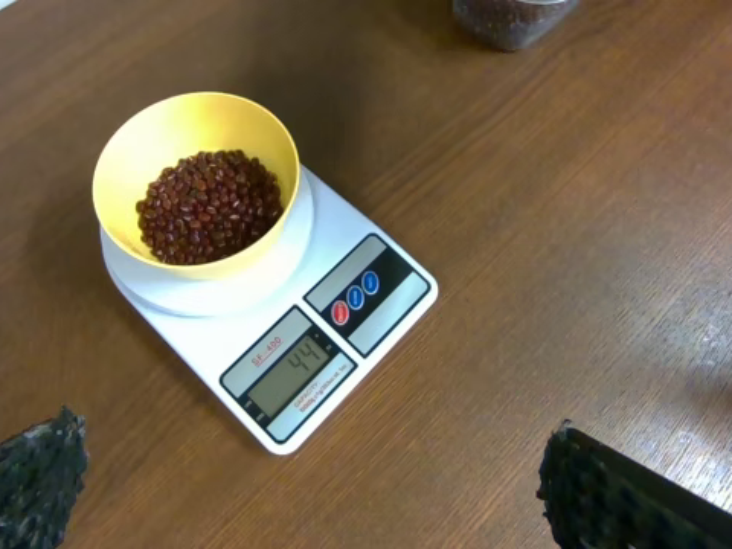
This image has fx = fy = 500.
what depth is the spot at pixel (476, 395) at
0.324 metres

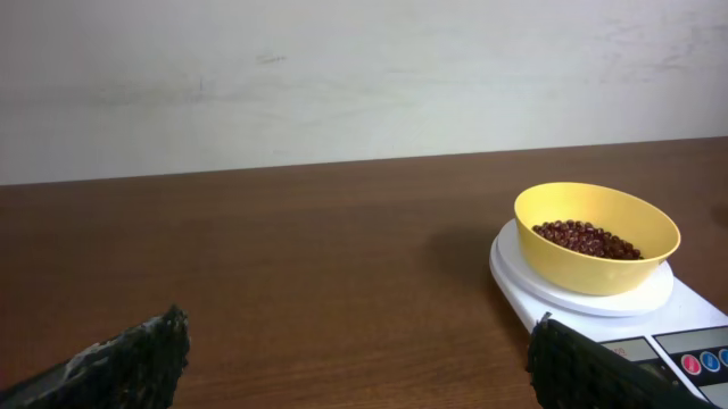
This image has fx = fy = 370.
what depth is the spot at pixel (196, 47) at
0.518 metres

